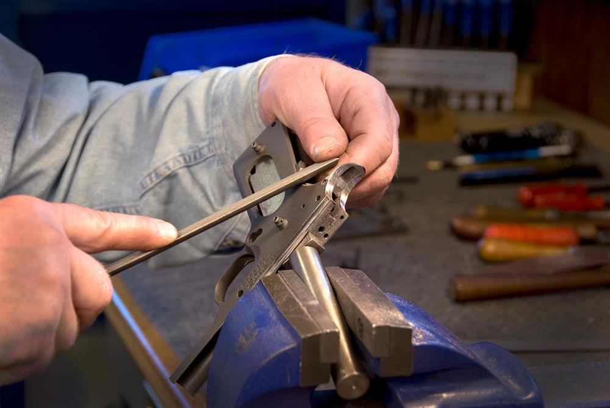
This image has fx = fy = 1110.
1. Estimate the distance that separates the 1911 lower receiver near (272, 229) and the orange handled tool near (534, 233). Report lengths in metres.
0.448 m.
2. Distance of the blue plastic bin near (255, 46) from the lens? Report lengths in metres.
1.406 m.
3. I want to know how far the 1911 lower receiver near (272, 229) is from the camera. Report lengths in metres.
0.772 m.
